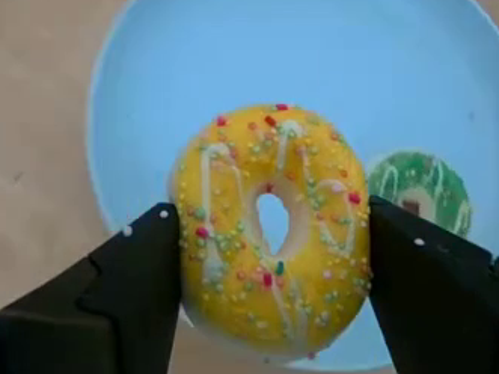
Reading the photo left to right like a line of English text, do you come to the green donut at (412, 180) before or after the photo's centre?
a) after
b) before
a
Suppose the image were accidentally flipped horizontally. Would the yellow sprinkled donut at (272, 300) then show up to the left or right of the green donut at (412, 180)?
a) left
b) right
b
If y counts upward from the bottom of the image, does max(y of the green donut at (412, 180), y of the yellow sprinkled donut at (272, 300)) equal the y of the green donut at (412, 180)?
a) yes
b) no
a
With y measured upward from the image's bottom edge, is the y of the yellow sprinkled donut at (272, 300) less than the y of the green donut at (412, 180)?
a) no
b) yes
b
